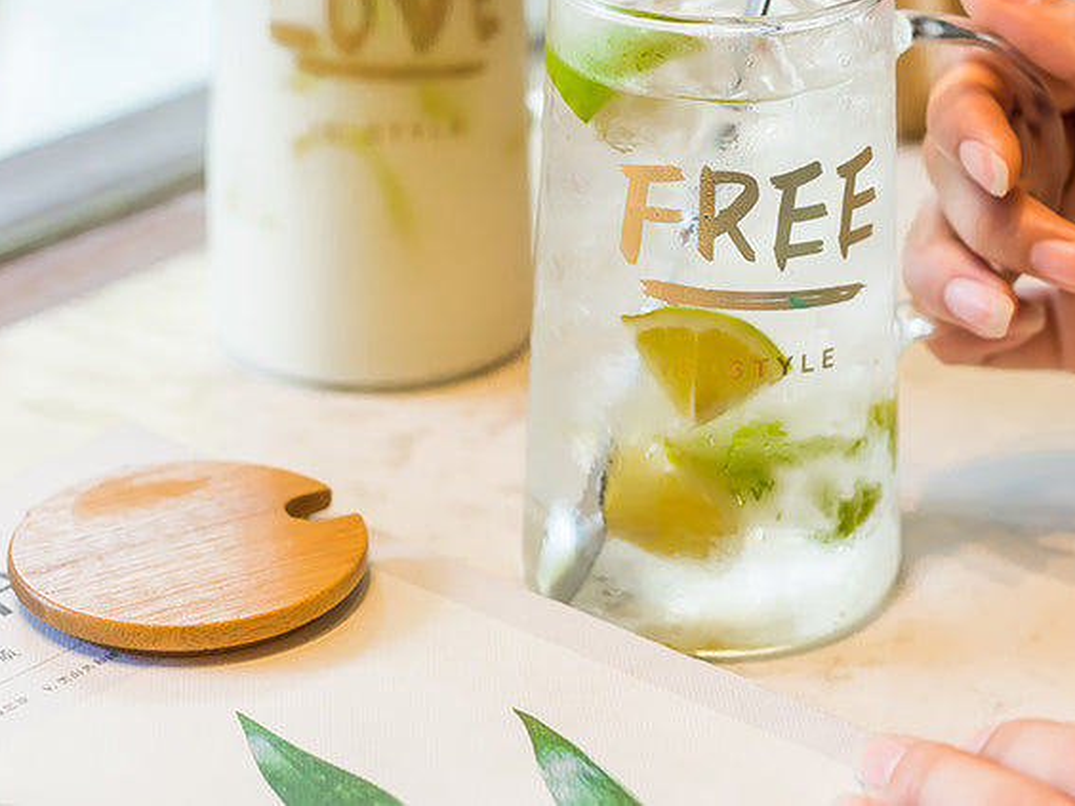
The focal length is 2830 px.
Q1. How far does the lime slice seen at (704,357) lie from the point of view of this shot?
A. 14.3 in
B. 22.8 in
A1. B. 22.8 in

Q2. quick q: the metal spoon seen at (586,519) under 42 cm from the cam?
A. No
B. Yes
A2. A. No

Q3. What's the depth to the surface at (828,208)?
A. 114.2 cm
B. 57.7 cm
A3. B. 57.7 cm

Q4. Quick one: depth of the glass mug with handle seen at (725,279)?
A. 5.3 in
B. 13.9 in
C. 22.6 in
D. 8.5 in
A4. C. 22.6 in

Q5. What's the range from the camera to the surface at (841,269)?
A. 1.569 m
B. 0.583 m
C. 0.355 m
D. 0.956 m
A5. B. 0.583 m

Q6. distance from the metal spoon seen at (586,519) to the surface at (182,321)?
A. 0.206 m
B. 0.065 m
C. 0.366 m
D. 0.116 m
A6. A. 0.206 m

